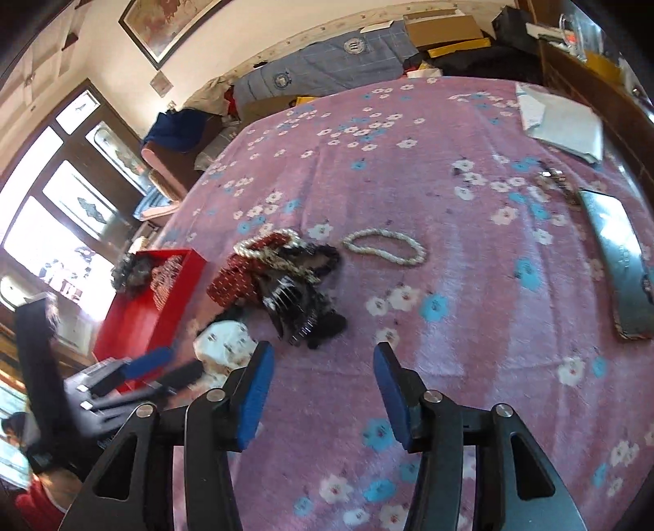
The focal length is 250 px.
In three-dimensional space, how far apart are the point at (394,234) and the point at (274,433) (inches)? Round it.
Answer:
About 8 inches apart.
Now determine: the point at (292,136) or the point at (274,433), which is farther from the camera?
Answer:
The more distant is the point at (292,136).
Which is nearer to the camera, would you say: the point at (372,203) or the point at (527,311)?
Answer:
The point at (527,311) is nearer the lens.
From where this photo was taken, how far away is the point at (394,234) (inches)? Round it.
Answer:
That's 9 inches.
